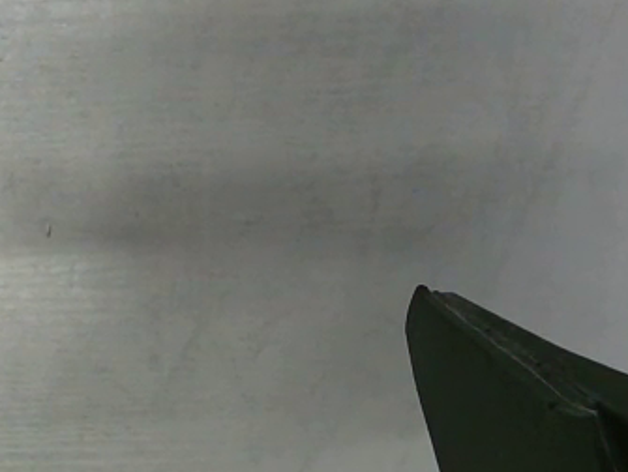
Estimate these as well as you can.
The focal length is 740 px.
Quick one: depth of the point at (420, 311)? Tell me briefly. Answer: About 14.4 cm.
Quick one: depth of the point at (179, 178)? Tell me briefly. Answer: About 20.6 cm.
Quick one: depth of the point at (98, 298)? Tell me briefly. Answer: About 21.1 cm.
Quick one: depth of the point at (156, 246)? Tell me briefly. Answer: About 21.1 cm.
